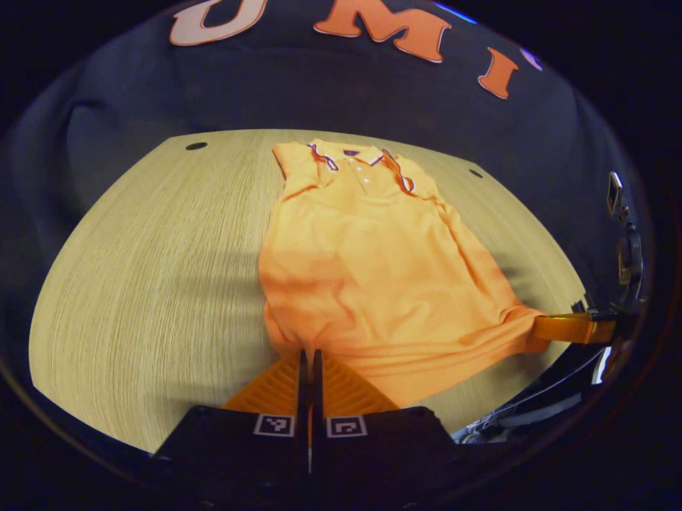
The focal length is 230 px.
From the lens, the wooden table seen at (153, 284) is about 6.7 inches away.
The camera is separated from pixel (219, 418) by 2.2 inches.
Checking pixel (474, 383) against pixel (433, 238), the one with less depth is pixel (474, 383).
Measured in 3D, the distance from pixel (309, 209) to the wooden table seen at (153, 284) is 8.4 inches.
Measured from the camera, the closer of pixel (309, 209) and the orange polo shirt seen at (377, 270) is the orange polo shirt seen at (377, 270).
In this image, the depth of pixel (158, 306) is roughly 6.2 inches.
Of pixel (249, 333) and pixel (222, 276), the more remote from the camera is pixel (222, 276).
